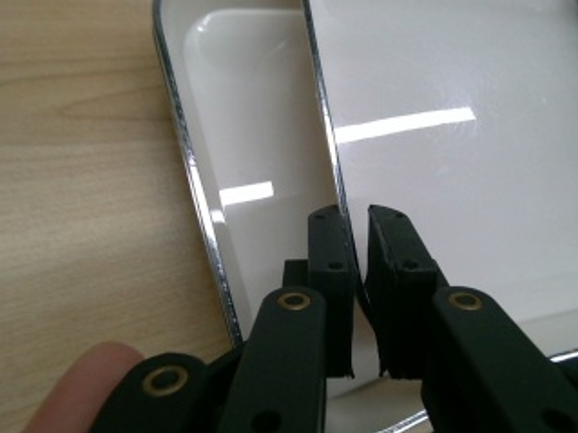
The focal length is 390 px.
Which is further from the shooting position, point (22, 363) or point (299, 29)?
point (299, 29)

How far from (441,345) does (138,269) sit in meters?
0.086

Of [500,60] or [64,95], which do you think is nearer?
[64,95]

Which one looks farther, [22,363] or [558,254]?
[558,254]

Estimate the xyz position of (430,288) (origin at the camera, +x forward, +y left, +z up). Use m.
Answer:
(0.073, -0.027, -0.014)

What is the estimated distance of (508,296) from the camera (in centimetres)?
12.5

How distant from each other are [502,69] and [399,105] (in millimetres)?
62

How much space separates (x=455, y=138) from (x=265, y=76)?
0.238 feet

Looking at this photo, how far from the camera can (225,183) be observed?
0.353 ft

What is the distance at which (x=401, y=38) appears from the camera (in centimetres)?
14.7

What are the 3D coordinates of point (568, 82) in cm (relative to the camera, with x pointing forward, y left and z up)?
(16.8, -12.7, 6.1)

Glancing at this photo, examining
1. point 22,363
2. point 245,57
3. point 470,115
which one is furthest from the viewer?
point 470,115

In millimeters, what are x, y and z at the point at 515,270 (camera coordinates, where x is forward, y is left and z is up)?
(129, -78, -19)

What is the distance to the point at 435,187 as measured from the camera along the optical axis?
0.427 ft

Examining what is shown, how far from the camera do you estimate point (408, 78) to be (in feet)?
0.466

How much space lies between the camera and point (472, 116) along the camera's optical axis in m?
0.148

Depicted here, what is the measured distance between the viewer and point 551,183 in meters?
0.151

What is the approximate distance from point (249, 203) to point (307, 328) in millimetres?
52

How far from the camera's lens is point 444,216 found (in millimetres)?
128

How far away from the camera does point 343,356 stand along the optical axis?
0.076 m

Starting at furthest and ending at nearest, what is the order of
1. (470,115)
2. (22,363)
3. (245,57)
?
1. (470,115)
2. (245,57)
3. (22,363)

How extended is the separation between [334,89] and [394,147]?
0.027 metres

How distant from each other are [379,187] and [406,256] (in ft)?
0.157
